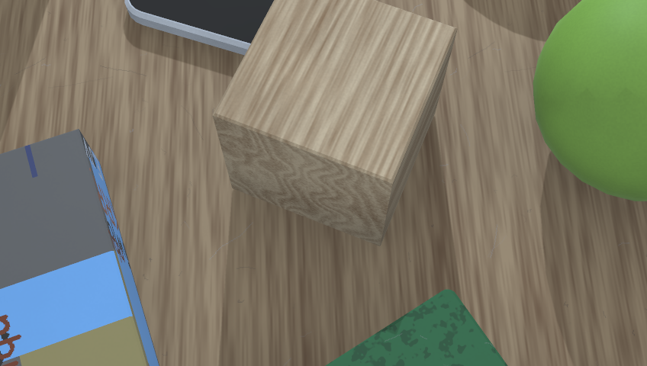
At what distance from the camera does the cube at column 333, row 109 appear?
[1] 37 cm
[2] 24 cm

2

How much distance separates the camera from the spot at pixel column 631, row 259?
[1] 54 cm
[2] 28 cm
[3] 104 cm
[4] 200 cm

2

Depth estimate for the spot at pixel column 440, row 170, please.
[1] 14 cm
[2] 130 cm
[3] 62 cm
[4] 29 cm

4

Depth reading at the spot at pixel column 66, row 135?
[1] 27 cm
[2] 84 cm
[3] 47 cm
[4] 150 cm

1

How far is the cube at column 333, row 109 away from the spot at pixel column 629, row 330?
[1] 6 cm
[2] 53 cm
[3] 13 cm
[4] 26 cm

3

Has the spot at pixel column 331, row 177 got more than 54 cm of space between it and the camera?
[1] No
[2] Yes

1

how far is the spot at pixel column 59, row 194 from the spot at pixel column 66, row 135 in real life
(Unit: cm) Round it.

2 cm

